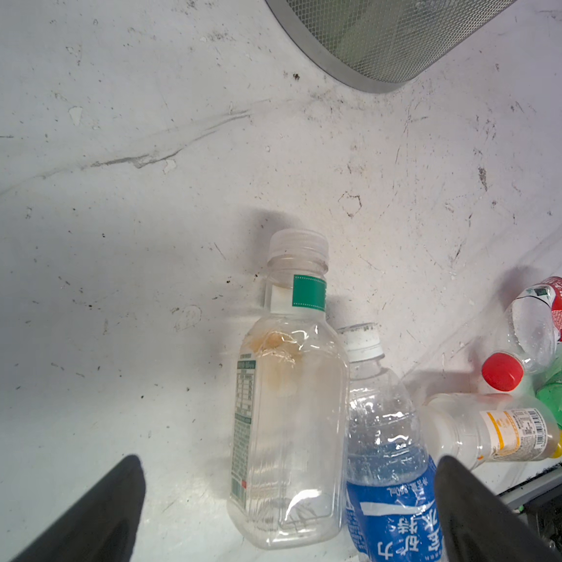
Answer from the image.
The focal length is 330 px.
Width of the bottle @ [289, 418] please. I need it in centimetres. 6.5 centimetres.
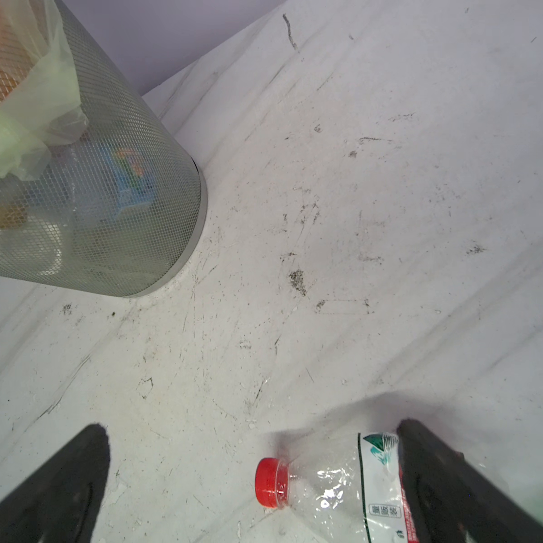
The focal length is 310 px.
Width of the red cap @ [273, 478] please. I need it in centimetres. 2.7 centimetres.
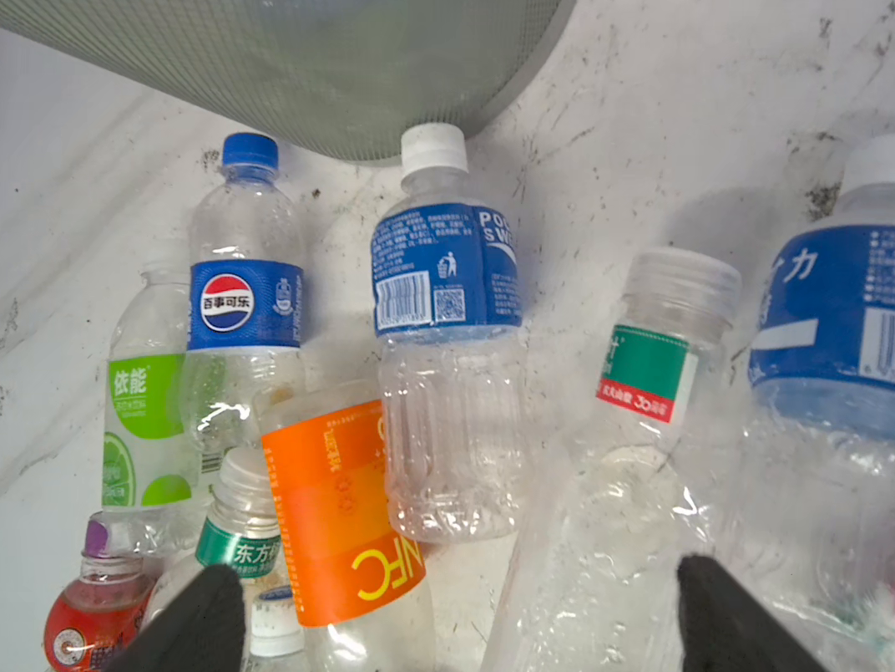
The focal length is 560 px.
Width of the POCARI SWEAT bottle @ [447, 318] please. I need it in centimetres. 5.7 centimetres.
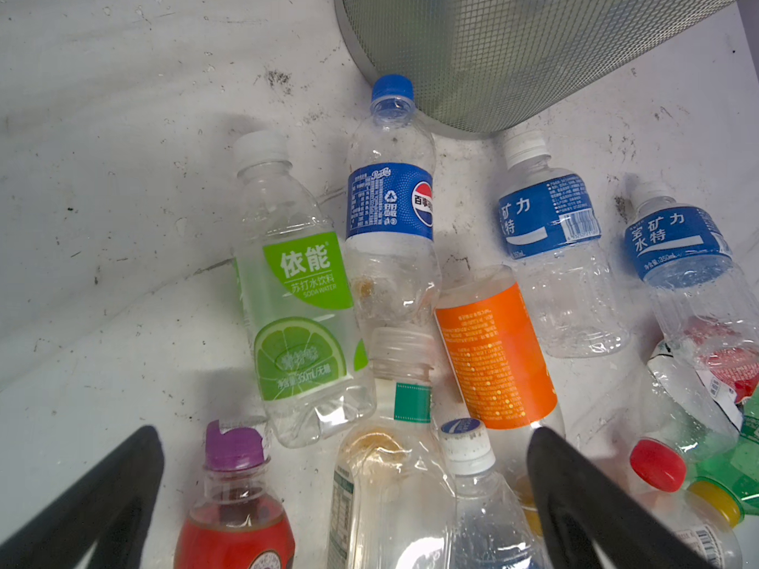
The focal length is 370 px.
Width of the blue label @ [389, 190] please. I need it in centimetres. 5.2 centimetres.
